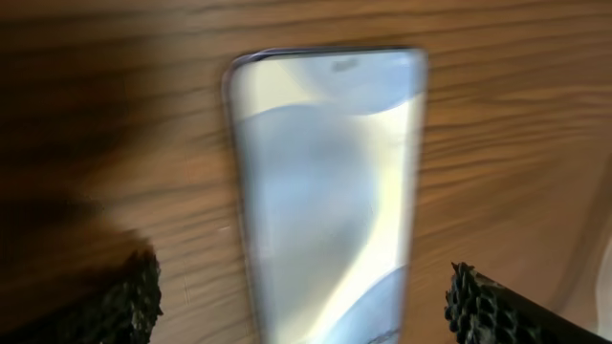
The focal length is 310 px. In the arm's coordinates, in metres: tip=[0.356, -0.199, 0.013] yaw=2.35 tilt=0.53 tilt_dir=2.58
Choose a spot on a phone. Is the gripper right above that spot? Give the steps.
Phone: pixel (329, 182)
Going straight down, the gripper lands at: (270, 242)
Gap right in the picture ≈ 0.026 m
Gap up in the picture ≈ 0.019 m
Picture right, in the arm's axes = (cos(yaw), sin(yaw)) = (cos(2.35), sin(2.35)) = (-0.703, 0.711)
Picture up, in the arm's axes = (-sin(yaw), cos(yaw)) = (-0.711, -0.703)
Move = gap right * picture right + gap up * picture up = 0.026 * (-0.703, 0.711) + 0.019 * (-0.711, -0.703) = (-0.032, 0.005) m
Goal = tip + move = (0.356, -0.199) + (-0.032, 0.005) = (0.324, -0.194) m
Length of the move = sqrt((-0.032)^2 + 0.005^2) = 0.032 m
Lined up (within 0.02 m)? 0.032 >= 0.02, so no
